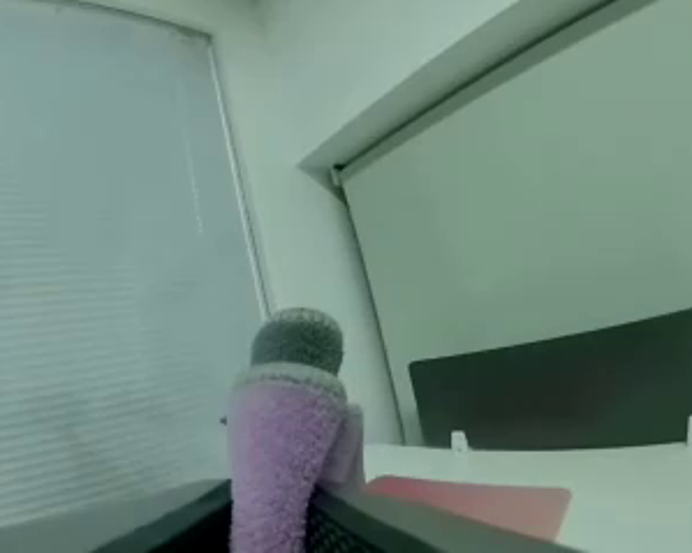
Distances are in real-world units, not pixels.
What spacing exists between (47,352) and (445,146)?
1.177 meters

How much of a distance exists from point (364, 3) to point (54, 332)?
4.215 ft

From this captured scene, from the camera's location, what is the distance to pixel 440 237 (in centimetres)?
110.0

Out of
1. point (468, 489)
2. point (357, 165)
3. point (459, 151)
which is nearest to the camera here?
point (468, 489)

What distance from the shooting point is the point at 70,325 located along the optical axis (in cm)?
58.8

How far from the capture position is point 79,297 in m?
0.618

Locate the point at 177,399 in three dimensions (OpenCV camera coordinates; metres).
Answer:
(-0.385, 0.283, 0.716)

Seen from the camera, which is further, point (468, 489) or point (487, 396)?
point (487, 396)

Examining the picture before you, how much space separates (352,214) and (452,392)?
0.733 metres

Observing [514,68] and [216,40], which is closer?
[514,68]

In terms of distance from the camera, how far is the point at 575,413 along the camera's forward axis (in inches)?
27.78

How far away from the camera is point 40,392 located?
50.5cm

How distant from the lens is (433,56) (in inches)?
35.49

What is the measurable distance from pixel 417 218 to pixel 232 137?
646 millimetres

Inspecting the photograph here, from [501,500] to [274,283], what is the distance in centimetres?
77.5

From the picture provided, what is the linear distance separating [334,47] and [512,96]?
1.971 feet

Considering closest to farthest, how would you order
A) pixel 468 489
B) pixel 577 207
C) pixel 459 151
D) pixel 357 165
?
pixel 468 489 → pixel 577 207 → pixel 459 151 → pixel 357 165

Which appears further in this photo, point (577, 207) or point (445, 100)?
point (445, 100)

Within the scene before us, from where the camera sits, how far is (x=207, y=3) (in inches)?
45.37

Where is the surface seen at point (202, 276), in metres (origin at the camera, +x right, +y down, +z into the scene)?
(-0.367, -0.004, 0.855)

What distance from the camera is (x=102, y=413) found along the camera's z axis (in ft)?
1.921

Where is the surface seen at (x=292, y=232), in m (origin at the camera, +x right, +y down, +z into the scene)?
(-0.166, -0.141, 1.104)

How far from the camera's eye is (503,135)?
94.7 centimetres
